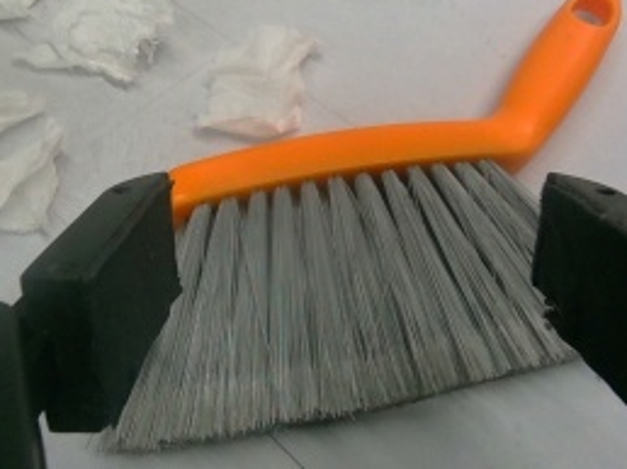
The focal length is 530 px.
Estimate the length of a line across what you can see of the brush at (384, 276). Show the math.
Real size: about 8.1 cm
Edges: (321, 133), (435, 391)
Apparent size = sqrt((435 - 321)^2 + (391 - 133)^2) = 282 px
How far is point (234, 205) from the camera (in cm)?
15.8
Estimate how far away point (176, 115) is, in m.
0.186
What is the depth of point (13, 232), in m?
0.158
